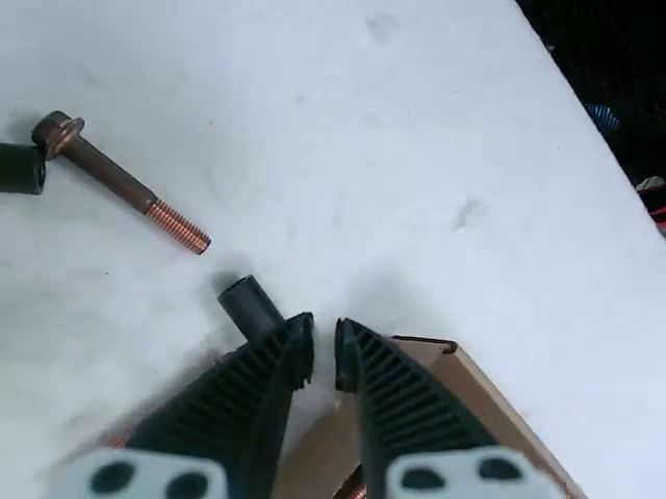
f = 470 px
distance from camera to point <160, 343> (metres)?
0.186 m
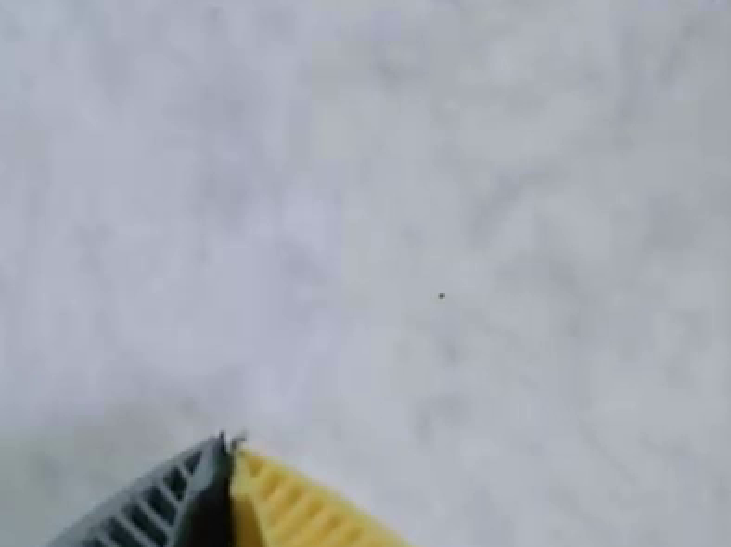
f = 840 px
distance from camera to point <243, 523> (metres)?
0.116 m
